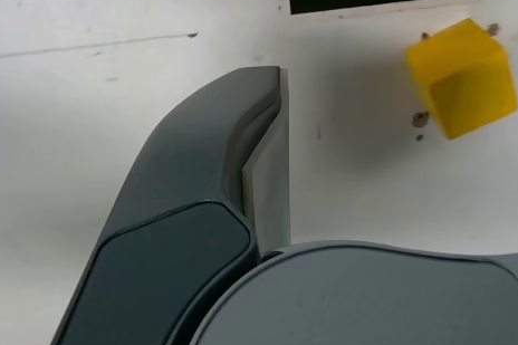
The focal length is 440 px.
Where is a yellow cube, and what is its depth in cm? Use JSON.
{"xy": [460, 67], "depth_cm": 20.1}
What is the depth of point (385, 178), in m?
0.296
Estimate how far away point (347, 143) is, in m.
0.277
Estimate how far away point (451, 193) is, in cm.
30.7
